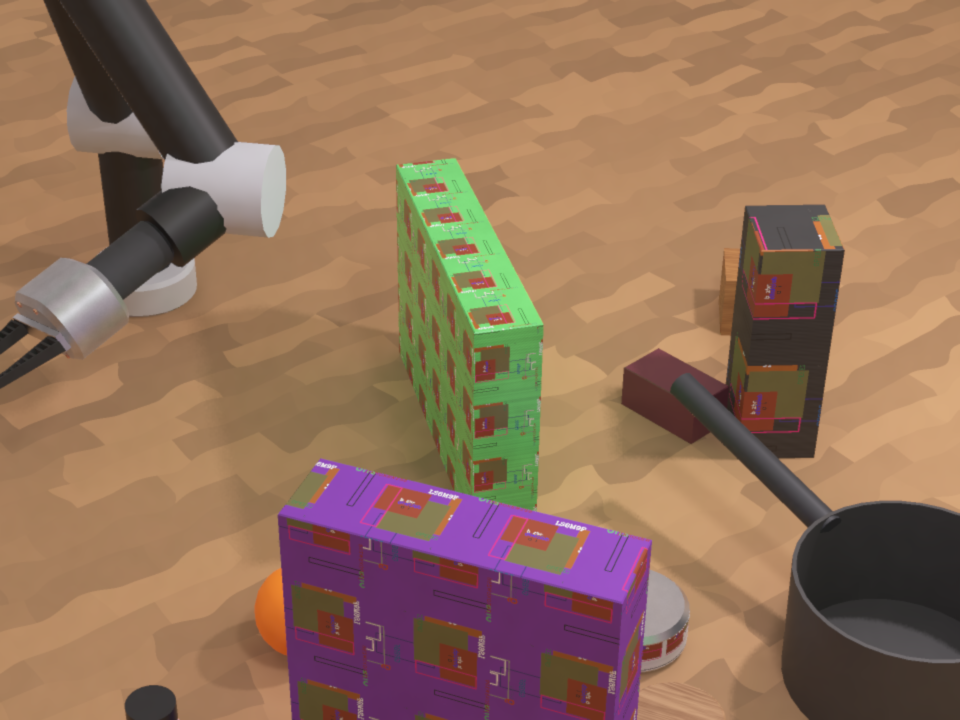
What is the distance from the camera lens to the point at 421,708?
1.028 meters

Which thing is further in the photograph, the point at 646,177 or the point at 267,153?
the point at 646,177

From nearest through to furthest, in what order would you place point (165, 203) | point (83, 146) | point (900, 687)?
point (900, 687)
point (165, 203)
point (83, 146)

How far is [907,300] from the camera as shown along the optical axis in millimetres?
1691

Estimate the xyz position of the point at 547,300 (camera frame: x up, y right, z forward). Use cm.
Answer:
(5.7, 6.5, 168.4)

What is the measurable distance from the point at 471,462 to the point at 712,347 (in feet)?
1.182

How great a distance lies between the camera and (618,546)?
965 millimetres

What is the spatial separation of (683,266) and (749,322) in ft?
1.095

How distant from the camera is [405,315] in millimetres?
1548

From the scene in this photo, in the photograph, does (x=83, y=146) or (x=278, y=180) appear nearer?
(x=278, y=180)

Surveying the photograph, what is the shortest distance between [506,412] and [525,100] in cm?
80.3

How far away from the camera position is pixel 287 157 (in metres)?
1.925

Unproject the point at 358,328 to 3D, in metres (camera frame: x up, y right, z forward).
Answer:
(0.030, -0.114, 1.639)

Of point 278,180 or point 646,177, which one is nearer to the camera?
point 278,180

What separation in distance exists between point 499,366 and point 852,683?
0.342 m

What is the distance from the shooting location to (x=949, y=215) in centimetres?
183.2

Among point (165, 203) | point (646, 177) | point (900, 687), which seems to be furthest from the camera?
point (646, 177)

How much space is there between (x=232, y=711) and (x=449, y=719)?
25.9 cm

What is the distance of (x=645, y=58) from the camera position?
7.065ft

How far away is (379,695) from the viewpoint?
103.6 centimetres

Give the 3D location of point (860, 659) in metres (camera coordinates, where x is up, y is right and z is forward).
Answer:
(-0.199, 0.253, 1.160)

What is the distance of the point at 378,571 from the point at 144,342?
2.286 feet

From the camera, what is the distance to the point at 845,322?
165.7 centimetres
